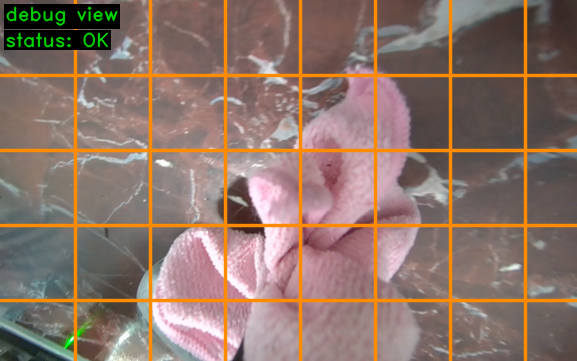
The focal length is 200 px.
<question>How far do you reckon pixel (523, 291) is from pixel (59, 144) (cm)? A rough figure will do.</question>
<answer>29 cm</answer>
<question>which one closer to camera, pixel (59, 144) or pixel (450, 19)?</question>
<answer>pixel (450, 19)</answer>
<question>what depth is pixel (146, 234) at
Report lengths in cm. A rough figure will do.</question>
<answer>15 cm</answer>
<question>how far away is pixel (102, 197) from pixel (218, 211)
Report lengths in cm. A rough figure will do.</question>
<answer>9 cm</answer>
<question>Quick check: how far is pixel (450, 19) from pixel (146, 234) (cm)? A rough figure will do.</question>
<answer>20 cm</answer>
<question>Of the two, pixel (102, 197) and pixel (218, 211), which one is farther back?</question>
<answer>pixel (102, 197)</answer>
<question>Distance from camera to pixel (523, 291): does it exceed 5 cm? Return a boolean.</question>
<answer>true</answer>
